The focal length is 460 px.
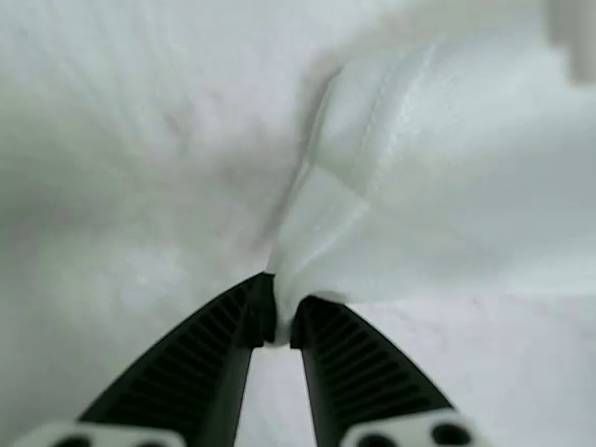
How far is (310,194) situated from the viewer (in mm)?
133

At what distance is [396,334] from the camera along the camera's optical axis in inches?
6.34

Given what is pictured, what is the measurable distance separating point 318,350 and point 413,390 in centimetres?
2.1

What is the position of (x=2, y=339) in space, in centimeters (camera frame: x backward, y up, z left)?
(-14.4, -3.6, 9.2)

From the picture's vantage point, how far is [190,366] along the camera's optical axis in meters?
0.094

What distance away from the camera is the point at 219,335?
0.345 feet

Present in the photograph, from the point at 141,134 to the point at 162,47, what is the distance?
0.022 meters

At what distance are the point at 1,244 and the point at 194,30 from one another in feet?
0.262

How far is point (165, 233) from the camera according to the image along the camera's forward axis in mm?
129

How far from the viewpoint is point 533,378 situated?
18.1cm

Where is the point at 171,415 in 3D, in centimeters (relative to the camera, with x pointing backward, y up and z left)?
(-8.3, -3.4, 2.2)

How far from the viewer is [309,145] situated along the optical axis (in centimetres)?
12.0

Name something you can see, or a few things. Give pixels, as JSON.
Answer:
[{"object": "shirt", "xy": [435, 183]}]

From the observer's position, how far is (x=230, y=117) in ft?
0.368

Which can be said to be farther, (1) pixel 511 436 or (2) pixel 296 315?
(1) pixel 511 436

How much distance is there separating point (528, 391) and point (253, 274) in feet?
0.408

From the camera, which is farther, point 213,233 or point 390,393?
point 213,233
